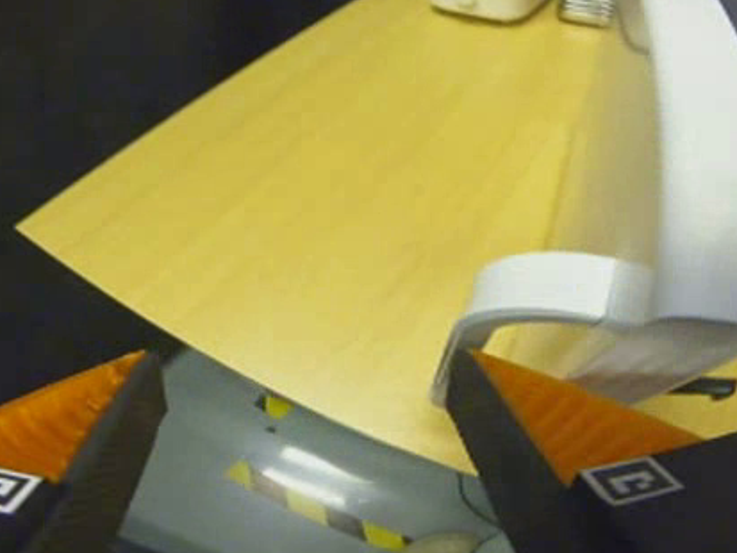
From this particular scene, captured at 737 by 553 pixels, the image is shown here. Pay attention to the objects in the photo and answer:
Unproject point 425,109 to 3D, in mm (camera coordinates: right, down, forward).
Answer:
(53, -164, 480)

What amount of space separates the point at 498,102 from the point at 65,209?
391 millimetres

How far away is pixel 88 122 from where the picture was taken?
2.169 ft

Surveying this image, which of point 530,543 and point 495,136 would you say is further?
point 495,136

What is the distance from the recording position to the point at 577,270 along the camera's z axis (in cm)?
15.7

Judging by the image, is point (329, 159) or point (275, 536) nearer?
point (329, 159)

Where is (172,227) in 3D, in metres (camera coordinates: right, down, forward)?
(-0.142, -0.037, 0.395)

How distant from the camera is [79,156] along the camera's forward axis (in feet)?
2.241

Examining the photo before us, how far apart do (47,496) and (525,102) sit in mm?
505

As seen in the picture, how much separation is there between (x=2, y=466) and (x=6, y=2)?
648 mm

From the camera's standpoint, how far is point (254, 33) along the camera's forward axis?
782 mm

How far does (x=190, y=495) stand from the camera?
0.920 metres

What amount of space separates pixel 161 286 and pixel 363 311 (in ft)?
0.441

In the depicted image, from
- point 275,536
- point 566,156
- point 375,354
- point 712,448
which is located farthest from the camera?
point 275,536

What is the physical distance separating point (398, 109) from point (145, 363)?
15.75 inches

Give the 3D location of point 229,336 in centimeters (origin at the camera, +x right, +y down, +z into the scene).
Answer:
(-8.3, 4.3, 33.9)

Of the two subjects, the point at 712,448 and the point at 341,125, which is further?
the point at 341,125

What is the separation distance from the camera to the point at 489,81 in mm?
512

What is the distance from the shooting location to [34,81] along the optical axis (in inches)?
22.31

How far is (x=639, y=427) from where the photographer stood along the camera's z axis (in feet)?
0.364

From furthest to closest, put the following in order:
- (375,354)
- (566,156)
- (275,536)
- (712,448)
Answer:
(275,536) > (566,156) > (375,354) > (712,448)

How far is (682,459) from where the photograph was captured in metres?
0.087

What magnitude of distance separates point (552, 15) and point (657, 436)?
2.230ft
